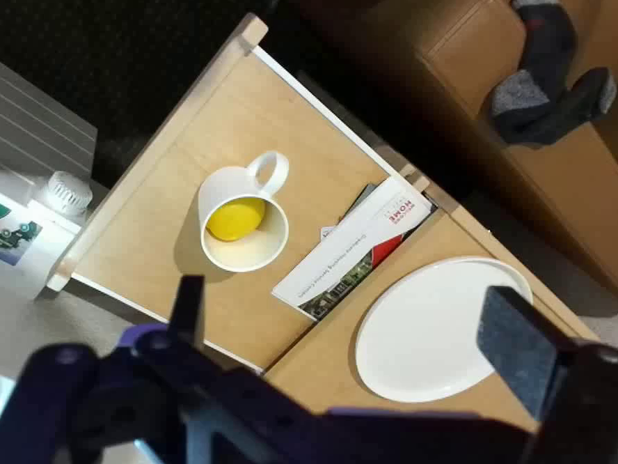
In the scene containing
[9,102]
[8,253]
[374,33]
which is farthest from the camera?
[9,102]

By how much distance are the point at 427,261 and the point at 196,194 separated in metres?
0.32

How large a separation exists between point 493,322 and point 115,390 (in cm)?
11.1

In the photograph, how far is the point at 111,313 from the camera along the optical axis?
796mm

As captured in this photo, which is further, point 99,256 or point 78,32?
point 78,32

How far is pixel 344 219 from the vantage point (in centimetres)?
67.1

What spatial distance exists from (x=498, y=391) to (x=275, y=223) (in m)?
0.56

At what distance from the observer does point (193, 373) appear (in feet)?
0.33

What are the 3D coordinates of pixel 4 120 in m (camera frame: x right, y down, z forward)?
(-0.497, -0.182, 0.793)

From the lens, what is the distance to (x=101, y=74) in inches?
46.45

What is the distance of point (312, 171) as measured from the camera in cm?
63.1

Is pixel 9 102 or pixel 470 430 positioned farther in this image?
pixel 9 102

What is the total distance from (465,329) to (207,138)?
1.556ft

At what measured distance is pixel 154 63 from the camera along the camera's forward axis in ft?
3.93

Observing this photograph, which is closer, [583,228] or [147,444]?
[147,444]

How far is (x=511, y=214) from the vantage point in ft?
4.23

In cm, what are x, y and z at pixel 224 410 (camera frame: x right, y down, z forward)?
(-1.4, 3.0, 8.5)

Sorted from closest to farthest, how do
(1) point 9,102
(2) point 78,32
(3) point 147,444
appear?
(3) point 147,444 < (1) point 9,102 < (2) point 78,32

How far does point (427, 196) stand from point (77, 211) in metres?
0.47

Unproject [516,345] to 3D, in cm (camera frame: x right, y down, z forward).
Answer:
(5.6, 3.1, 14.6)

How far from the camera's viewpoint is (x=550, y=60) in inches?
25.43

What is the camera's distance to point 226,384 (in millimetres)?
92

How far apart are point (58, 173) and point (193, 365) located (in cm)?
67.0
